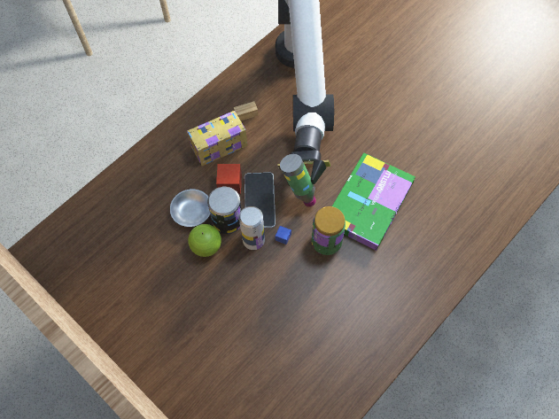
> How far would I have to move to get from the jar at (328, 230) to the bowl at (190, 207) in a straight line?
(A) 0.63 metres (B) 0.37 metres
B
> How far would I have to move to get from the block at (229, 176) to the spot at pixel (300, 77) in a straight line?
(A) 0.48 metres (B) 0.29 metres
B
> How far would I have to move to get from the spot at pixel (344, 36) to the spot at pixel (23, 389) in a straight line?
(A) 12.87 metres (B) 6.37 metres (C) 1.56 metres (D) 3.15 metres
C
> How far would I have to move to get from the spot at pixel (308, 143) to the box at (372, 199) in a straight line?
(A) 0.29 metres (B) 0.20 metres
B
> How far would I have to move to get from the spot at pixel (24, 324) to the spot at pixel (263, 185) in a straight line?
(A) 1.19 metres (B) 0.82 metres
A
> Give me the depth of the block at (229, 176).
(A) 1.49 metres (B) 0.82 metres
A
> What's the camera-distance offset of the spot at pixel (23, 389) beyond the box at (372, 199)?
(A) 0.33 metres (B) 1.18 metres (C) 0.62 metres (D) 0.17 metres
C
> How do the spot at pixel (24, 324) and the jar at (328, 230) compare, which is closer to the camera?
(A) the spot at pixel (24, 324) (B) the jar at (328, 230)
B
